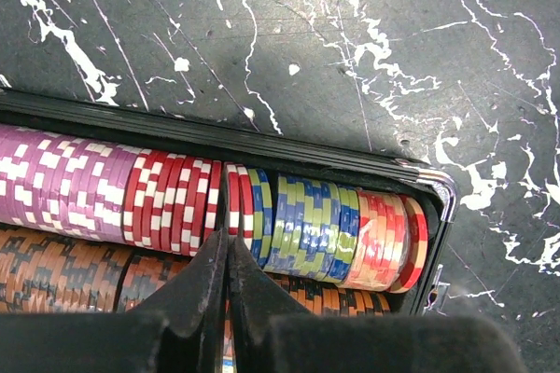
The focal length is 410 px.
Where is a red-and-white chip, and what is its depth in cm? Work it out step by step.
Position in the image: (416, 219)
Endpoints: (405, 291), (417, 200)
Size in the image = √((417 − 405)² + (291 − 200)²) = 92 px
Real size ≈ 3.4 cm
Distance from the camera = focal length × real size ÷ size in the image = 410 × 3.4 ÷ 92 = 15.2 cm
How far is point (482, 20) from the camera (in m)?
0.164
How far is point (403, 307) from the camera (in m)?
0.157
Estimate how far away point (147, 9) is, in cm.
17.1
